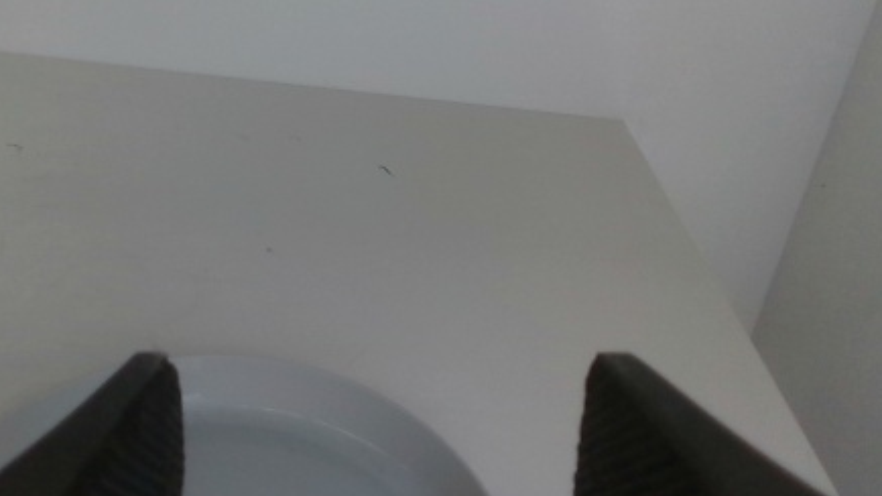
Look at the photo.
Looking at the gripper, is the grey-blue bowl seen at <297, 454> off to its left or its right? Left!
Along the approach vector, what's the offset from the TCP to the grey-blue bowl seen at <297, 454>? I'd say 17.6 centimetres.
